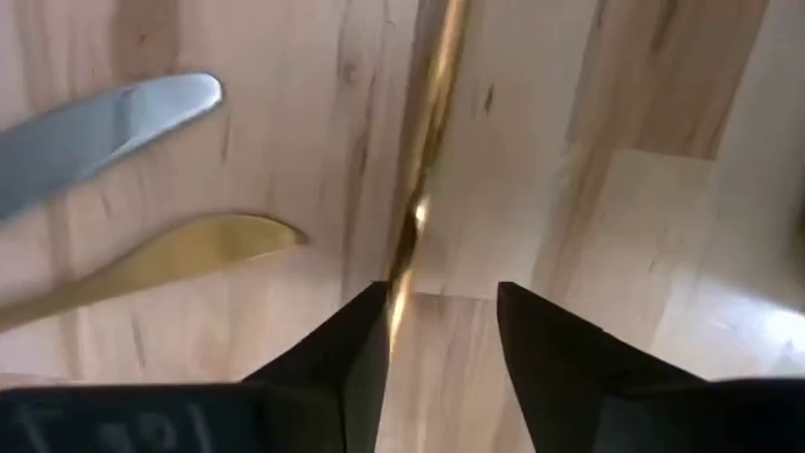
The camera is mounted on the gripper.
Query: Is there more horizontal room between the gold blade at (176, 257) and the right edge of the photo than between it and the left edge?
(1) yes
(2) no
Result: (1)
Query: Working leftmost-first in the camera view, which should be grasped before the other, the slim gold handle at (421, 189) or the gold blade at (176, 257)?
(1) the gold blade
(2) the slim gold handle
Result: (1)
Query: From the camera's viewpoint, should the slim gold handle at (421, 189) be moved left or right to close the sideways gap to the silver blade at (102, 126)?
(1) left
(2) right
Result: (1)
